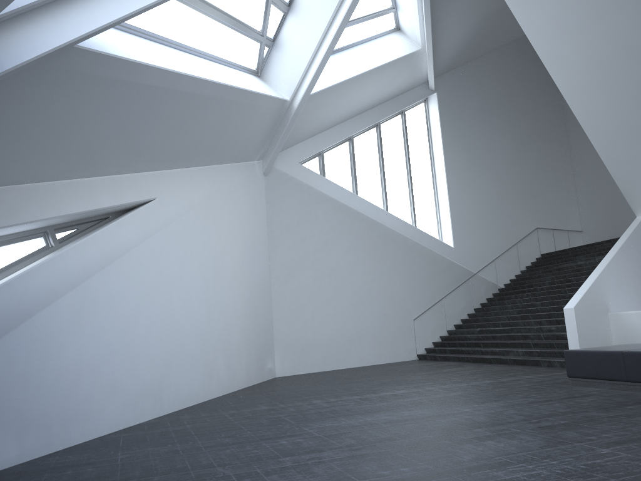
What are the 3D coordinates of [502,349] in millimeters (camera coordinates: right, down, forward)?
(4700, 2823, 14347)

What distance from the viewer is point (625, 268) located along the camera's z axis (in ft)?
46.5

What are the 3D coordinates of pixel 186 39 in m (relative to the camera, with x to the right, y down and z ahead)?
(-2.45, -3.67, 10.12)

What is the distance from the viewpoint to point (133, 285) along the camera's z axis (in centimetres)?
848

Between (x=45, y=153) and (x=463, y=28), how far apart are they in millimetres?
15961

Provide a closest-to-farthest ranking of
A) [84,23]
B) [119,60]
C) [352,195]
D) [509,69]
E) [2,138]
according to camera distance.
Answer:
[84,23] < [2,138] < [119,60] < [352,195] < [509,69]

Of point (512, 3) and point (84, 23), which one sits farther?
point (512, 3)

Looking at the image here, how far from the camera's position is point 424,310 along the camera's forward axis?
18.4m

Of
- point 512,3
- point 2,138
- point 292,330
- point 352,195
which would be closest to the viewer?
point 2,138

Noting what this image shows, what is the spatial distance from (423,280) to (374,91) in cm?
642

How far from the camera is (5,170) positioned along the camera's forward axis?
21.1 ft

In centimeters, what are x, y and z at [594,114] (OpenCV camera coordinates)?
(672, -308, 1362)

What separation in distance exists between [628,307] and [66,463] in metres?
13.1

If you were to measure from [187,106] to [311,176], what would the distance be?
7.58 metres

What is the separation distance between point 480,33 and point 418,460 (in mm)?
19091

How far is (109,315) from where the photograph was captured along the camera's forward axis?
781 centimetres

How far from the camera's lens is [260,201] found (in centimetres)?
1514

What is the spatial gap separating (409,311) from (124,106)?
12.5 m

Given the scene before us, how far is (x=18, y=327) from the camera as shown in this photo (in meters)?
6.13

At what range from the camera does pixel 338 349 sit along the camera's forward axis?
636 inches

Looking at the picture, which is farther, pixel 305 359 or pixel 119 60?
pixel 305 359

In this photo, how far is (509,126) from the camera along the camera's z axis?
22990mm

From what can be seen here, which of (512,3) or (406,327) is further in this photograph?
(406,327)
